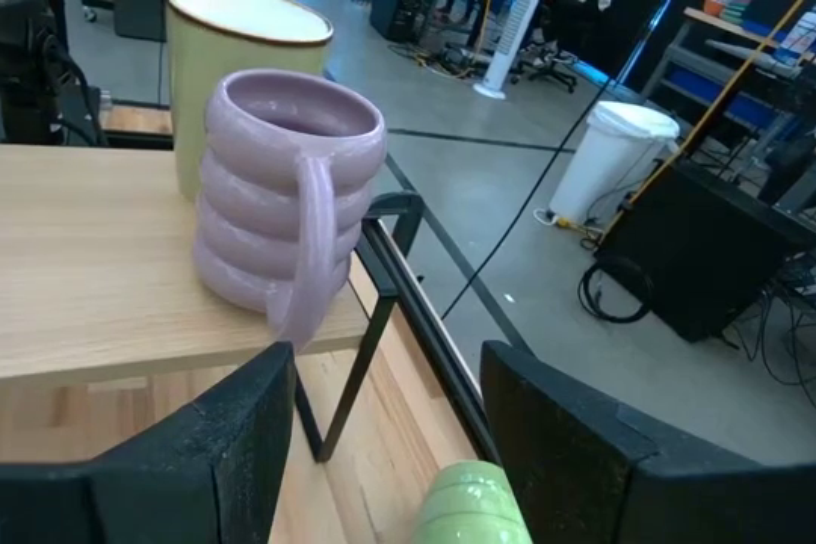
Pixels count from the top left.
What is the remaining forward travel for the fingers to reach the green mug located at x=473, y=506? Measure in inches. 5.2 in in the pointing direction.
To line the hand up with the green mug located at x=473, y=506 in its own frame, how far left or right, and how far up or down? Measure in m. It's 0.066 m right and 0.182 m down.
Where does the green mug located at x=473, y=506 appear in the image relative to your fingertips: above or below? The green mug located at x=473, y=506 appears below the fingertips in the image.
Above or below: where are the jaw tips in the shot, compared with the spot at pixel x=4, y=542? The jaw tips appear above the spot at pixel x=4, y=542 in the shot.
